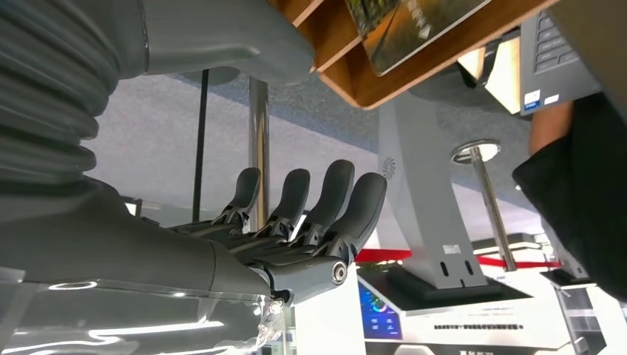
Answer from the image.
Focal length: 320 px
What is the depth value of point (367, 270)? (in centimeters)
roughly 124.9 cm
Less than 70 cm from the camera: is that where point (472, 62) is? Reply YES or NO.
YES
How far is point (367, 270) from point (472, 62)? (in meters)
roughly 1.007 m
